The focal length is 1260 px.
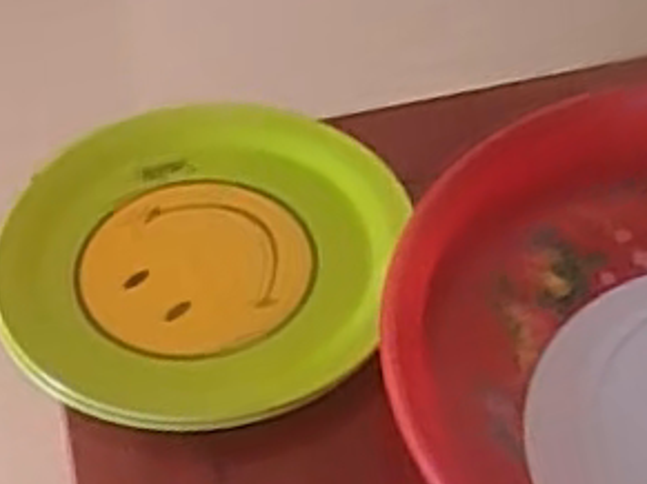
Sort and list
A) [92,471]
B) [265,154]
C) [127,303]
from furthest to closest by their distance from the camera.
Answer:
[265,154] > [127,303] > [92,471]

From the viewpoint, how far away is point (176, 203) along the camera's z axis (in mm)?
620

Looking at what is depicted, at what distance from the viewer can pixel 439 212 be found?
574 mm

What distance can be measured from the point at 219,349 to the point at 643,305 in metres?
0.186

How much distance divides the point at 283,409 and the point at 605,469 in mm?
133

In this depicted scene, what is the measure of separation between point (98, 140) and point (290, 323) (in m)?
0.149

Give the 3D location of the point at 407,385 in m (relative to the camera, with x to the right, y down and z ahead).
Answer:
(0.035, 0.061, 0.539)

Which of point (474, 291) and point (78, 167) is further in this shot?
point (78, 167)

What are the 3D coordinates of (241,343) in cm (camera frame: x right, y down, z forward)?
(-3.7, 4.6, 56.7)

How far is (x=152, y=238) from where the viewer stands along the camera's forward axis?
1.978 feet

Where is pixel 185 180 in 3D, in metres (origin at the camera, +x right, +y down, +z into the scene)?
(-0.069, -0.031, 0.629)

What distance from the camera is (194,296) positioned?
0.582m

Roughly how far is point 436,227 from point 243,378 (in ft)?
0.359

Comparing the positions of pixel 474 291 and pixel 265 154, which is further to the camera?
pixel 265 154

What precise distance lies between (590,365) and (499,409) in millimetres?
43

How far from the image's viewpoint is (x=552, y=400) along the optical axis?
539mm

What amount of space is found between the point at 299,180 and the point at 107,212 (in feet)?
0.314

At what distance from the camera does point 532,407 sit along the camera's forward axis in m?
0.539

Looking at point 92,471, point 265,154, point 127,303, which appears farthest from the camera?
point 265,154

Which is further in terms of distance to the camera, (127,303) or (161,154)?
(161,154)

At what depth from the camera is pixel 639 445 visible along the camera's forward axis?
1.730 ft

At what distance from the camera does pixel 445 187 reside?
581mm

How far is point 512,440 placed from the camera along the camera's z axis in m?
0.533
